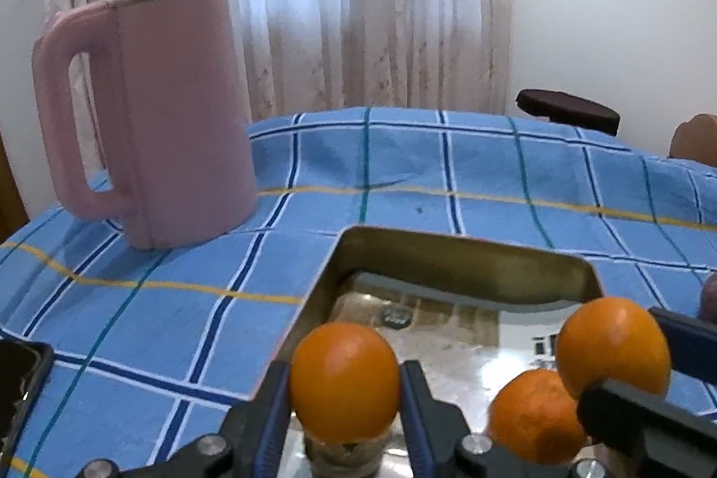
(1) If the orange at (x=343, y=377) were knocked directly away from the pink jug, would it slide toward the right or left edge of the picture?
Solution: right
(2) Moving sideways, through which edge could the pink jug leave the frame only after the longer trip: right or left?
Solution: right
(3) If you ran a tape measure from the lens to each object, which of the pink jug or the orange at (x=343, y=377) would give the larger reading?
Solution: the pink jug
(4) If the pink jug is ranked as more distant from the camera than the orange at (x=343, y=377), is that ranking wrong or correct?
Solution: correct
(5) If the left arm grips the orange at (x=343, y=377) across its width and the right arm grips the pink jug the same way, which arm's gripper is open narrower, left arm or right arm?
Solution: left arm
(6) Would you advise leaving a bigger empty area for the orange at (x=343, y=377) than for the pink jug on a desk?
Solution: no
